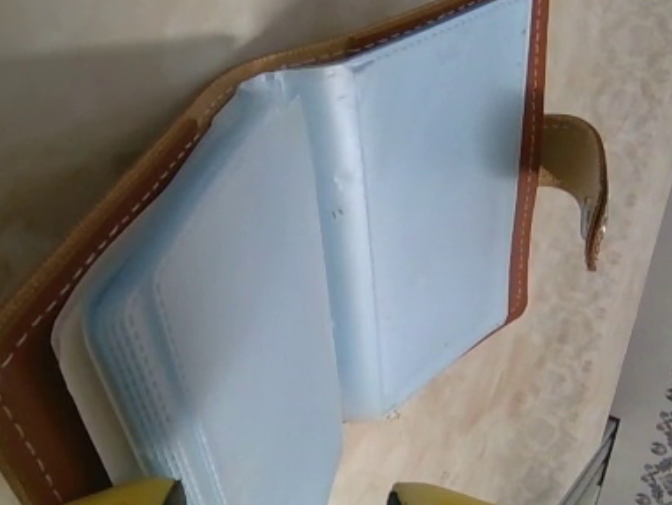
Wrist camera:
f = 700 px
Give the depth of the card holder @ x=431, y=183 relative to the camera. Close to 0.152 m.
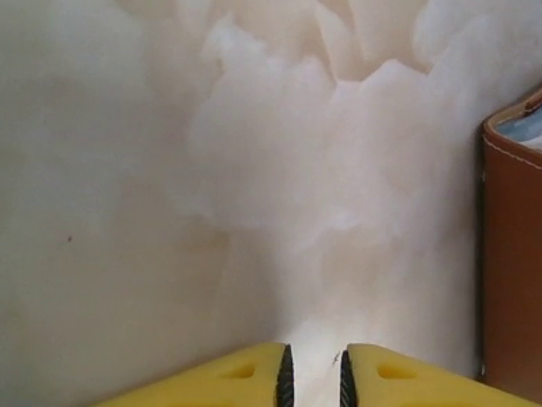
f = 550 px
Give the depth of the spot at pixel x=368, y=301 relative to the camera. Close to 0.123 m.
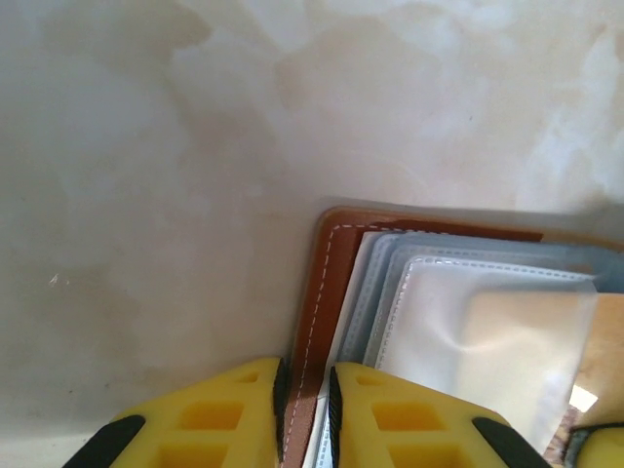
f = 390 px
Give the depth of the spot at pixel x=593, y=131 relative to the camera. Close to 0.090 m.
